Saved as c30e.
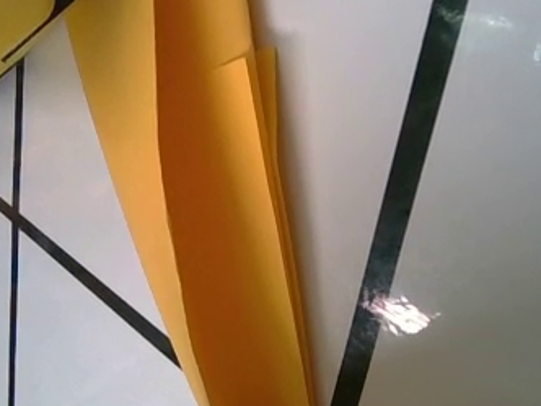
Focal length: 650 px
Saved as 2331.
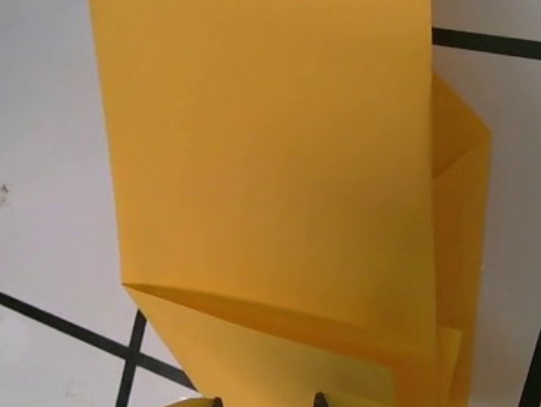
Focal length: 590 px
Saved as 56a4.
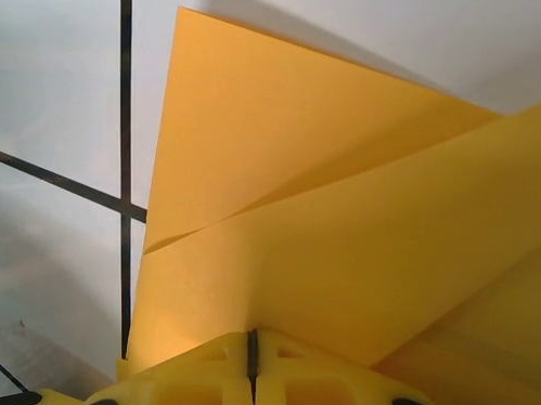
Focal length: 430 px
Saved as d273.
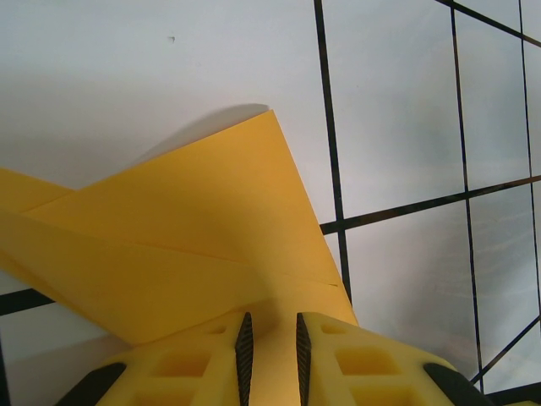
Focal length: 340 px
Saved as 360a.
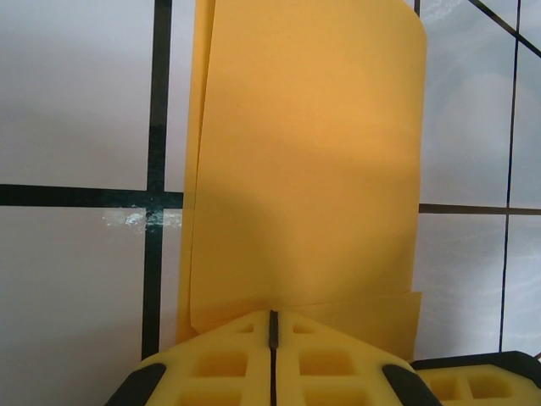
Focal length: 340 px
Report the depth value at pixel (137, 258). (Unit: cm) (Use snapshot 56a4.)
Approximately 11.2 cm
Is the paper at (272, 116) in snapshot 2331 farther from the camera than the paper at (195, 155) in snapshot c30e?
Yep
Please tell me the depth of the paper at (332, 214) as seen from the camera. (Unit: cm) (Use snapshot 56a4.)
Approximately 7.7 cm
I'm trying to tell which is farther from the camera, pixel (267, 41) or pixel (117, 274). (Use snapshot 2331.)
Pixel (117, 274)
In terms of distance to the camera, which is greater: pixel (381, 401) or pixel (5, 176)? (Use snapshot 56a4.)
Pixel (5, 176)
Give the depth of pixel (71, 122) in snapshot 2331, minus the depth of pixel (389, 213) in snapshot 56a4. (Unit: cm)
10.5 cm
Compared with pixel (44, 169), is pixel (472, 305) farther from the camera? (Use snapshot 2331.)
Nope
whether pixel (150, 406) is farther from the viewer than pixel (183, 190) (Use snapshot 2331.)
Yep
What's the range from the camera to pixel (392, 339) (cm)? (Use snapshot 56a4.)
Approximately 7.6 cm
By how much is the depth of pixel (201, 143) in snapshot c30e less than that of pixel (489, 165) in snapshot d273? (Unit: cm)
10.5 cm
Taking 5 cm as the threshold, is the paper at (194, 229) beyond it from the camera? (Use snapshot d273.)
Yep
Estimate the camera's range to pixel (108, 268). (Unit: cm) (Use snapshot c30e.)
Approximately 12.4 cm
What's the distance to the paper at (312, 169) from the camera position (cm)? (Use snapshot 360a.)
Approximately 10.2 cm
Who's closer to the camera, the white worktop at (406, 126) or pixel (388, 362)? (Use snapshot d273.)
Pixel (388, 362)
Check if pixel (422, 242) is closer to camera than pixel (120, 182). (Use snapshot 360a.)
Nope
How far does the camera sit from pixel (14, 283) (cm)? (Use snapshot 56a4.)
Approximately 15.7 cm
